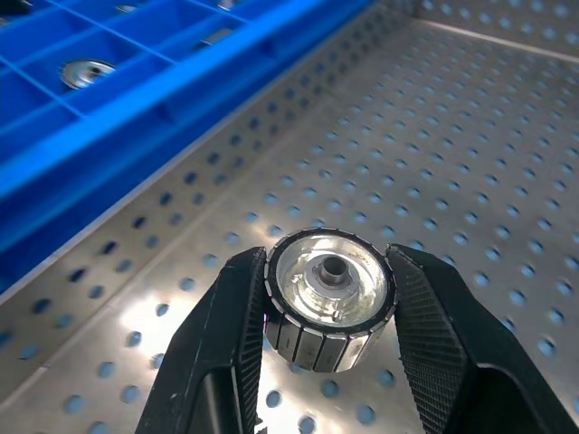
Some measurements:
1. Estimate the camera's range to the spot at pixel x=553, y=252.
Close to 183 mm.
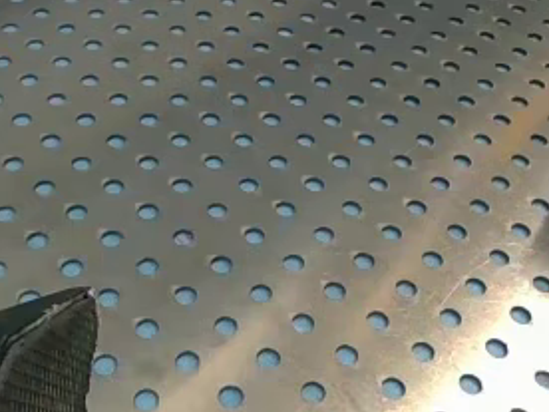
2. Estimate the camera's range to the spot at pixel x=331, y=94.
Close to 295 mm.
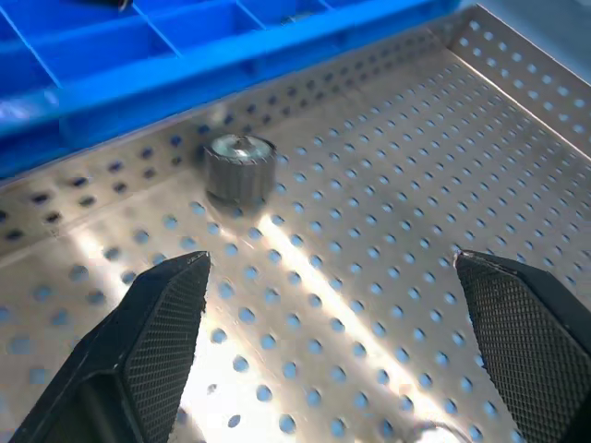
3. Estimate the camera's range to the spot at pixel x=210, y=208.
Close to 206 mm.
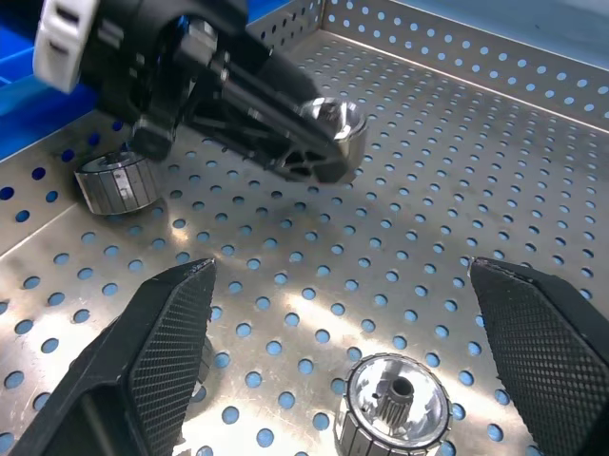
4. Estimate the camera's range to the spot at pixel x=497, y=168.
Close to 273 mm.
